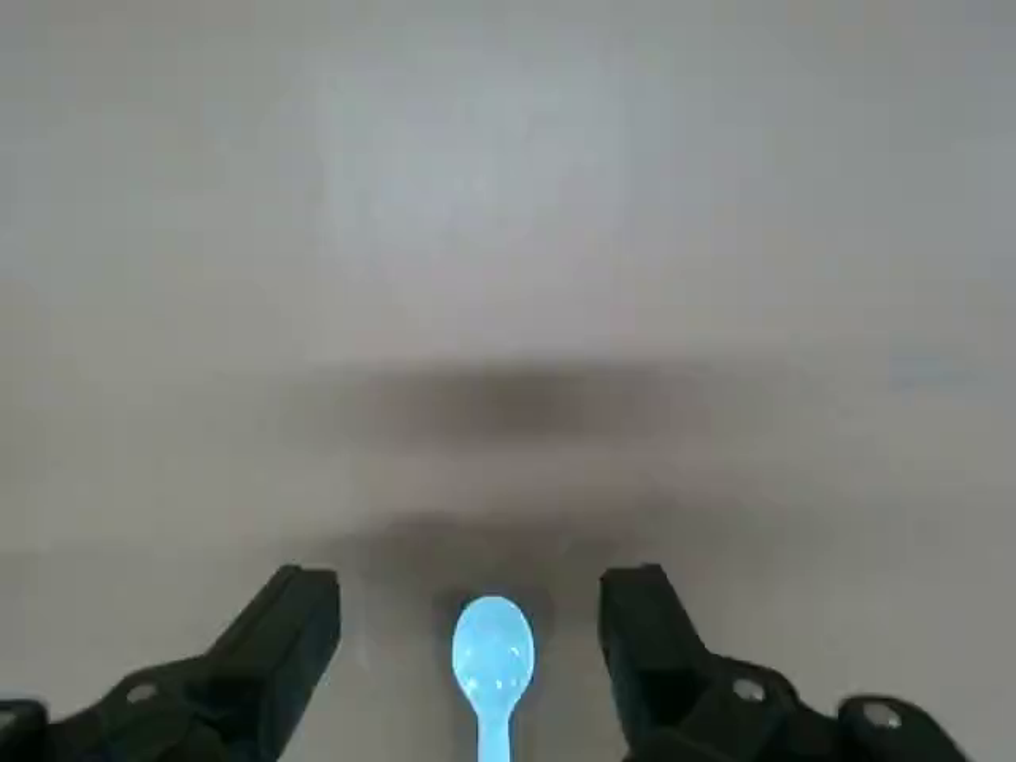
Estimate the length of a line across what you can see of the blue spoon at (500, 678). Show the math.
Real span ≈ 3.1 cm
Endpoints: (454, 678), (532, 678)
Span in the image = 532 − 454 = 78 px
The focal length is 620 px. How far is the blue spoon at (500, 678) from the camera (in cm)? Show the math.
Depth = focal length × real span ÷ span in the image = 620 × 3.1 ÷ 78 = 24.6 cm
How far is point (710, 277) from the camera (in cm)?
22.5
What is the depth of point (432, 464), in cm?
23.8
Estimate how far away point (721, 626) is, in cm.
25.1
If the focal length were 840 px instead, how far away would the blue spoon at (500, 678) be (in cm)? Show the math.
Depth = focal length × real span ÷ span in the image = 840 × 3.1 ÷ 78 = 33.4 cm
